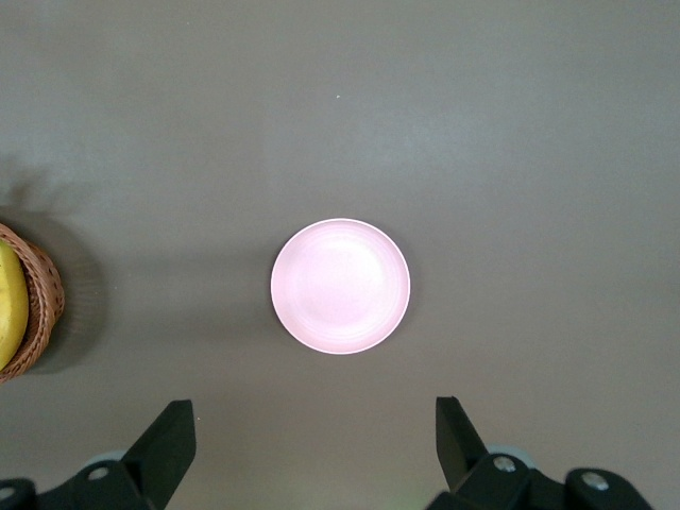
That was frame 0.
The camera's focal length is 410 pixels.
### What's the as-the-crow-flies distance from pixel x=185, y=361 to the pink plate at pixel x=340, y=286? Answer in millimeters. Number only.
267

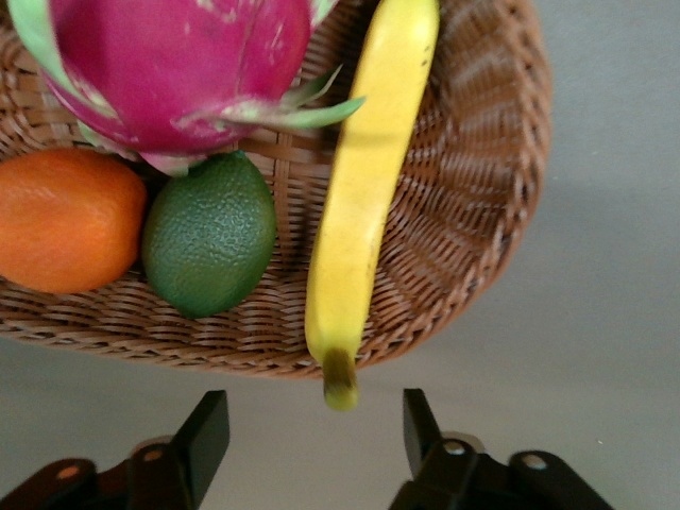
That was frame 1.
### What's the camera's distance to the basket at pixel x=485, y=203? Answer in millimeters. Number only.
213

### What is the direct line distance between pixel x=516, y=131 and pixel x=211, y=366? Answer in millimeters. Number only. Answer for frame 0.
564

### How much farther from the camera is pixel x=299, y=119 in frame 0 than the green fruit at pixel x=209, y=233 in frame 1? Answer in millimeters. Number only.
375

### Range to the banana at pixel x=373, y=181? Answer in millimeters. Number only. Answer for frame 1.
199

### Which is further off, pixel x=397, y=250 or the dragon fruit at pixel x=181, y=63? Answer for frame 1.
pixel x=397, y=250

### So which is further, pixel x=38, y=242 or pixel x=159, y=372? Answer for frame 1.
pixel x=159, y=372

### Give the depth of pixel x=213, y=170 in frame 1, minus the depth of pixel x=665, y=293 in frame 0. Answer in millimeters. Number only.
-407

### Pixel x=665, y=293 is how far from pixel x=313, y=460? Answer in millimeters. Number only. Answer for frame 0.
593

